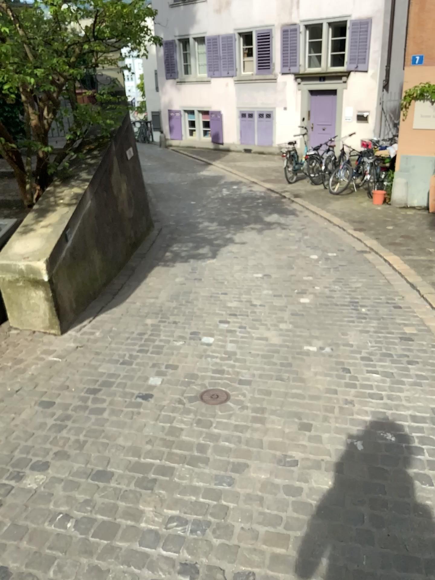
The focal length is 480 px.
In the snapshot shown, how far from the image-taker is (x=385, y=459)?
233cm

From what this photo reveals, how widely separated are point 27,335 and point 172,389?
1426mm

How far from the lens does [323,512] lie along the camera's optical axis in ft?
6.59

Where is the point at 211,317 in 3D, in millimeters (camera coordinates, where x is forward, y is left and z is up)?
(4168, 50, -288)

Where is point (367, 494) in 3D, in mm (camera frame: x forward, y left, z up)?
(2111, -656, -916)

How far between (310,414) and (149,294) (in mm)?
2402

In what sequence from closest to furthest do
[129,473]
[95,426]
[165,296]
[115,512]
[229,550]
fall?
[229,550]
[115,512]
[129,473]
[95,426]
[165,296]

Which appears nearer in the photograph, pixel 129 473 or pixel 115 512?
pixel 115 512

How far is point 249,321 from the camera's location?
4.08 meters

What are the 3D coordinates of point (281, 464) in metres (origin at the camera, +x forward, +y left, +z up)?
(2.30, -0.31, -0.86)

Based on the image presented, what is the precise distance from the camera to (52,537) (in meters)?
1.90

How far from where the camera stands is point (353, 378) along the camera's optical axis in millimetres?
3123

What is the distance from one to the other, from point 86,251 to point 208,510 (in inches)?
117

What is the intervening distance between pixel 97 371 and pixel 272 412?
1.19m

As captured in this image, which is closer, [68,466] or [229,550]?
[229,550]

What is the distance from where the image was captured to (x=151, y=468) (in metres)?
2.28

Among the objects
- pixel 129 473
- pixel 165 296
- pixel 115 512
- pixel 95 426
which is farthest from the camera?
pixel 165 296

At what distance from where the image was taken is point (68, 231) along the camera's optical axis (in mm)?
3920

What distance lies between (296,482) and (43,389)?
1.64 m

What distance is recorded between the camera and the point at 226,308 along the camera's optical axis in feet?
14.4

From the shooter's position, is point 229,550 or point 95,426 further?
point 95,426

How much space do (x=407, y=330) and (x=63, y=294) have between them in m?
2.76

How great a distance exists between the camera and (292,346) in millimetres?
3596
